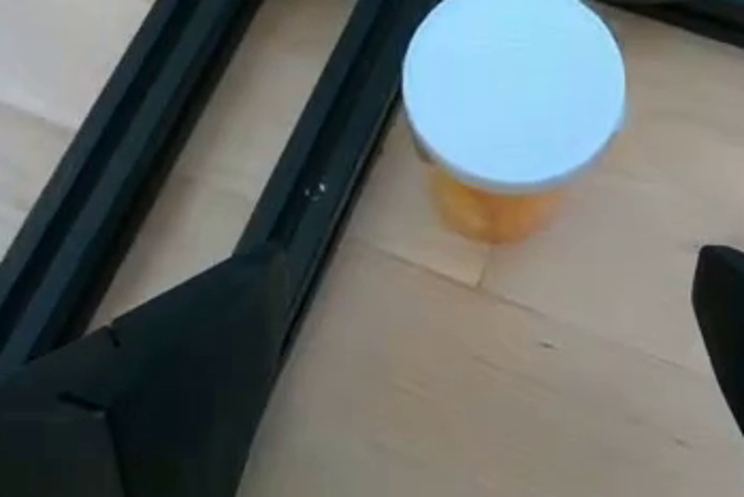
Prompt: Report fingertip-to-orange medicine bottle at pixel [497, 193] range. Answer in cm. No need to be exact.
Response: 3 centimeters.

